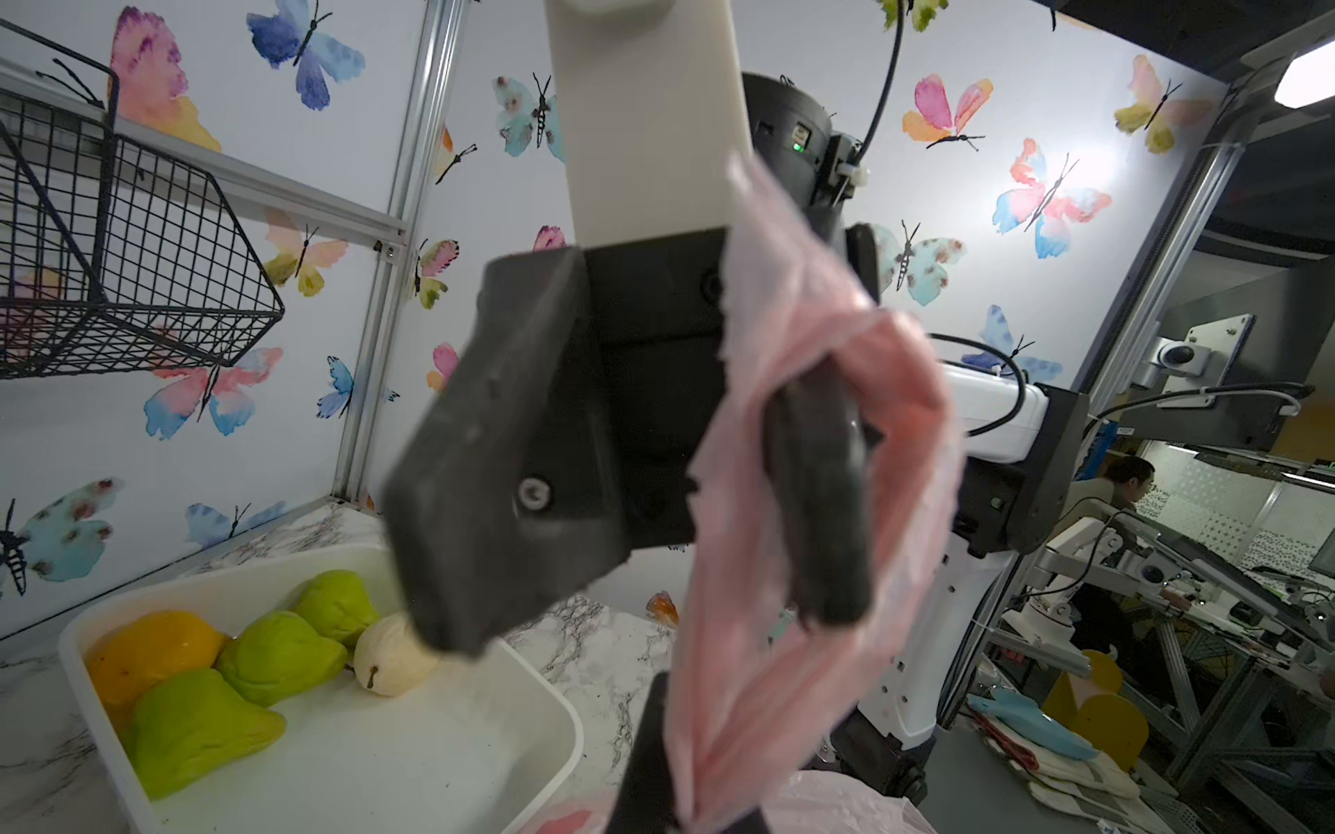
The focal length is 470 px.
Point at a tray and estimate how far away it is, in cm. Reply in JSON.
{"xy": [549, 692], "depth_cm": 43.2}
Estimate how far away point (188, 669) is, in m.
0.36
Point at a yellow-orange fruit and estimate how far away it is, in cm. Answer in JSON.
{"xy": [151, 652], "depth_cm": 34.9}
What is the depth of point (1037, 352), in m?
0.71
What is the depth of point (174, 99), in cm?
39.7
